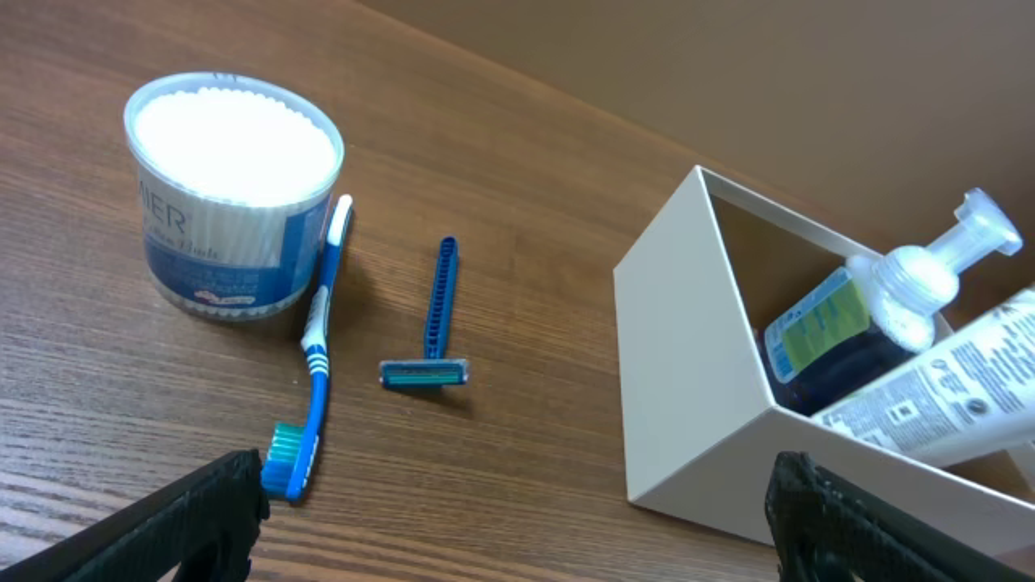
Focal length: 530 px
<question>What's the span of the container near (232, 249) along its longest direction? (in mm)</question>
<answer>110</answer>
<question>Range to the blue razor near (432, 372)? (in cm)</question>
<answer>25.7</answer>
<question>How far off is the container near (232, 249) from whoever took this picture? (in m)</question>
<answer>0.213</answer>
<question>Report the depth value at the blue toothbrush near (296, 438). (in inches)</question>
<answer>8.6</answer>
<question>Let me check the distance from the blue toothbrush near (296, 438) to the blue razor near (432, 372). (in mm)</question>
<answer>67</answer>
